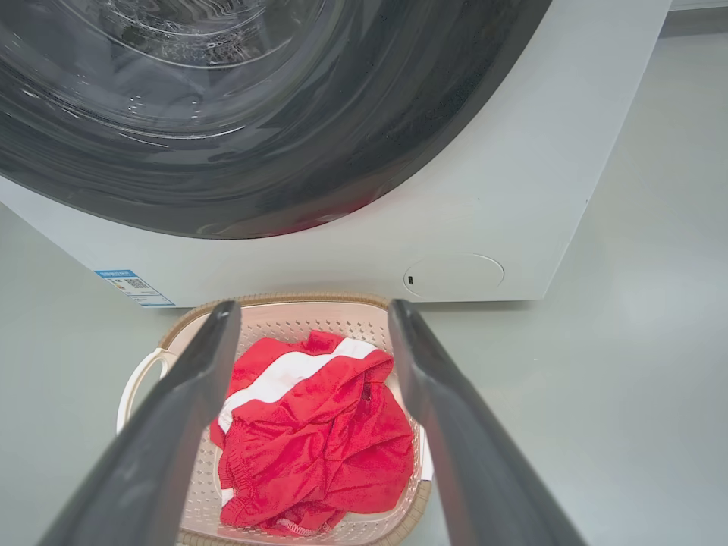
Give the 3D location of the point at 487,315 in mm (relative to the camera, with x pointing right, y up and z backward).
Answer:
(156, -55, -483)

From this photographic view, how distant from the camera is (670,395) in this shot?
1.271 ft

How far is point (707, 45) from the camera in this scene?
0.68 m

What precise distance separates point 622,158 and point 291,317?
0.53 meters

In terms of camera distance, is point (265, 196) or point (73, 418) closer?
point (265, 196)

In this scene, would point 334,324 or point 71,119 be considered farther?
point 334,324

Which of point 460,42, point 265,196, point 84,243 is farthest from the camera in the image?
point 84,243

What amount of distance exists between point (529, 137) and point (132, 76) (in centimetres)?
30.1

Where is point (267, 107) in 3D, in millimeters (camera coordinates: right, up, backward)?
(-70, 119, -272)

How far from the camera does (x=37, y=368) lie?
1.972ft

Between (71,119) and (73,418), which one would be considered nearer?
(71,119)

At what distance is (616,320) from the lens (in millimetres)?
445

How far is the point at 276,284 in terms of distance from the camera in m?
0.46

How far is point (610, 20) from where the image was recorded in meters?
0.22

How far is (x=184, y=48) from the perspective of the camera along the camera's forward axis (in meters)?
0.27

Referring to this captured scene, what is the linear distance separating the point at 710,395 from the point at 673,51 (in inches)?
24.23

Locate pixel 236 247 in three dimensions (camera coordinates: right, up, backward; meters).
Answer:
(-0.141, 0.028, -0.404)

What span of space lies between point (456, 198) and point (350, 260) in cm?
13.2

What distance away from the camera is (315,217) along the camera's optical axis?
0.33m

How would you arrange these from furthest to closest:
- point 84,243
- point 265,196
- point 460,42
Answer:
point 84,243, point 265,196, point 460,42

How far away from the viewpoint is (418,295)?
460 millimetres

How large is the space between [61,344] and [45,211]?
0.37m

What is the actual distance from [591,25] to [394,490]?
37.6cm
